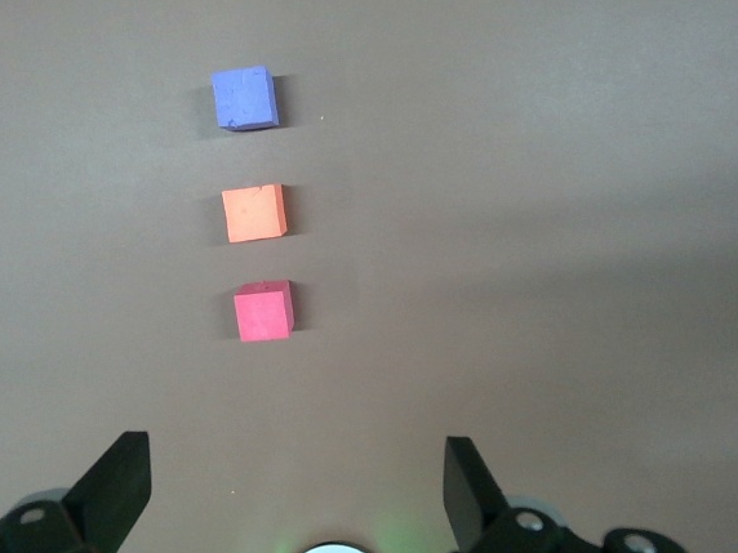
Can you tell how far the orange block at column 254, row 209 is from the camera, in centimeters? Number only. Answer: 57.5
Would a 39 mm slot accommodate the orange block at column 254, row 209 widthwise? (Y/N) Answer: N
